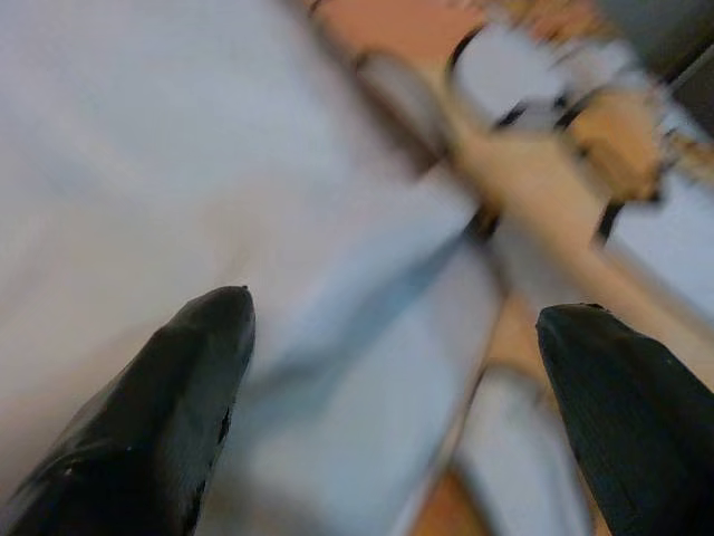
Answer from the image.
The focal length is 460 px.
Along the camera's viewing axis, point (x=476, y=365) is 0.200 m out.
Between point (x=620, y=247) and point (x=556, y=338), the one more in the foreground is point (x=556, y=338).
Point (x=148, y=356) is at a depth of 0.071 m.
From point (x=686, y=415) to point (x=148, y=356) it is 0.079 m.
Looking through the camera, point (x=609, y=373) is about 0.074 m away.
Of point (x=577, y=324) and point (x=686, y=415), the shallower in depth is point (x=686, y=415).
